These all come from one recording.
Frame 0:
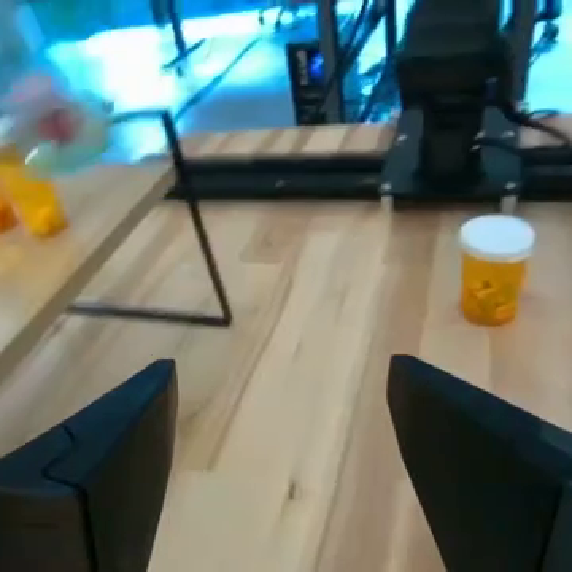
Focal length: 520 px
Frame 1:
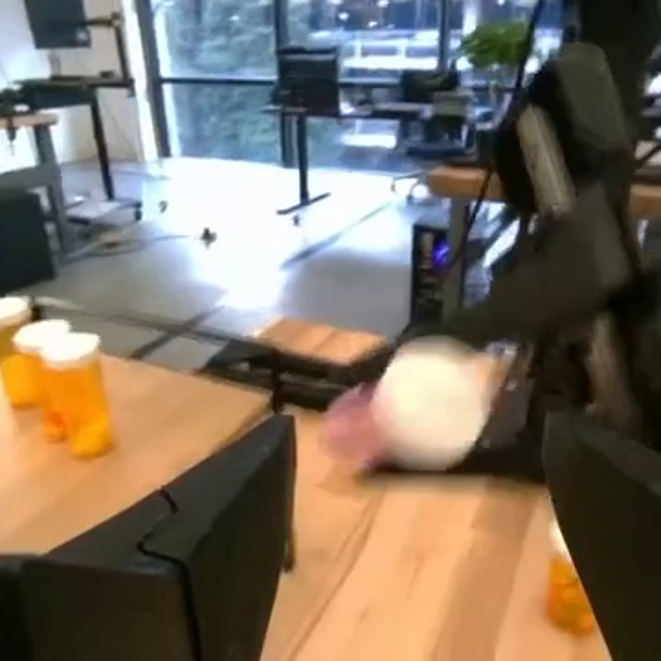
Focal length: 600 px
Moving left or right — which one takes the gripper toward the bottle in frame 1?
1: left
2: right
1
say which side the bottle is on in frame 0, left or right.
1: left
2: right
1
